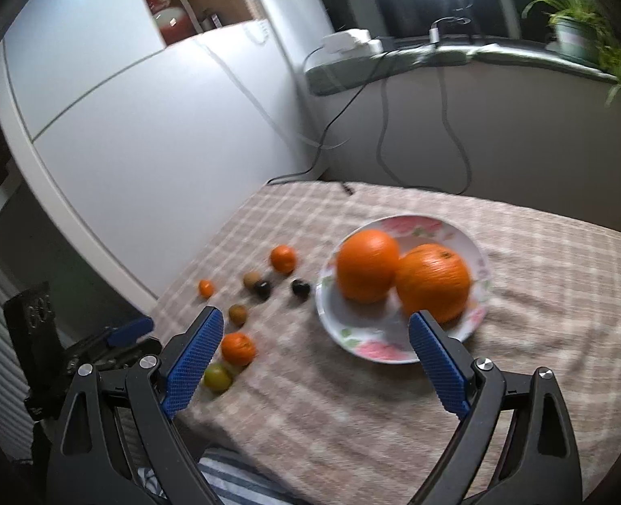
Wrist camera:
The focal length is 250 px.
Q1. Between point (371, 447) and the plate at pixel (469, 246), which is nearer the lens? Answer in JSON.
A1. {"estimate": "point (371, 447)"}

Q2. How far away from the viewer does point (426, 111) sit (inches)? Answer in JSON.
A2. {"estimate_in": 18.1}

Q3. I'd like to know which is nearer the camera: point (301, 47) or point (406, 431). Answer in JSON.
A3. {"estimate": "point (406, 431)"}

Q4. Which is closest to the camera between point (194, 315) and point (238, 407)? Answer in JSON.
A4. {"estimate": "point (238, 407)"}

Q5. How far back from the lens is point (353, 77) (inches)? Answer in JSON.
A5. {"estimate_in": 19.1}

Q6. What is the true 3D distance from point (406, 431) to the plate at pixel (469, 246) (inches)? Answer in JSON.
A6. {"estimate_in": 7.5}

Q7. Can you estimate how far point (371, 447) is from point (238, 407) (inches)? Answer in JSON.
A7. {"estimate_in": 5.6}

